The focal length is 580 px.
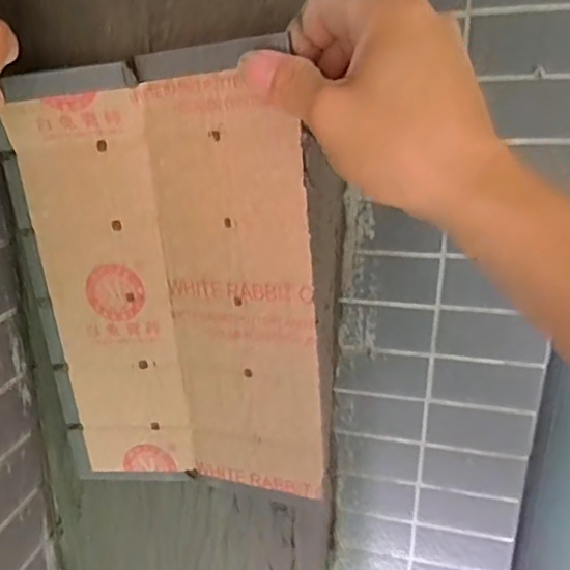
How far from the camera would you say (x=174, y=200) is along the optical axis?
0.35 metres

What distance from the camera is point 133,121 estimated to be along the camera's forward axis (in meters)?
0.34

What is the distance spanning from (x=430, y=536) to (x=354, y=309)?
0.27 meters

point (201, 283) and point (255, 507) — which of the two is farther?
point (255, 507)

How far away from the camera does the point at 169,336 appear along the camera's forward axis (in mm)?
386

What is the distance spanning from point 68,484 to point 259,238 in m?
0.28

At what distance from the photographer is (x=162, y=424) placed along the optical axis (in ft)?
1.34

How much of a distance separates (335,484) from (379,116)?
19.45 inches

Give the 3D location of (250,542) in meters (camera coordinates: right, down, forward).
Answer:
(-0.028, 0.202, 0.444)

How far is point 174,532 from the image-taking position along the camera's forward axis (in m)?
0.46

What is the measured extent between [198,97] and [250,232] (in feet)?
0.27

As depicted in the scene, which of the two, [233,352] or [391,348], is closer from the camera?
[233,352]

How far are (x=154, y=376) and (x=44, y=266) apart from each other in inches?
4.19

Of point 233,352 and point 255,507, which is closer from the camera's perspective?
point 233,352

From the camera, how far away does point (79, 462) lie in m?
0.43

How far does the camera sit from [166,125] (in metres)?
0.34

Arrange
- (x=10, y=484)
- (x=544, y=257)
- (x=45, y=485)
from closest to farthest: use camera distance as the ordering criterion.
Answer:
(x=544, y=257) < (x=10, y=484) < (x=45, y=485)

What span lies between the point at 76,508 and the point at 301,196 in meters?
0.33

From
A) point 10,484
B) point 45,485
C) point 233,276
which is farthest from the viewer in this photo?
point 45,485

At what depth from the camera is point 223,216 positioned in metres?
0.34

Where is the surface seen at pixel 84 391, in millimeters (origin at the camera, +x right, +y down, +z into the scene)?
(-147, 78, 407)

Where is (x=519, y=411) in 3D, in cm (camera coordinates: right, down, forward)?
(22.4, 12.3, 57.5)

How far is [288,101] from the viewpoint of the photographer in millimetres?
288
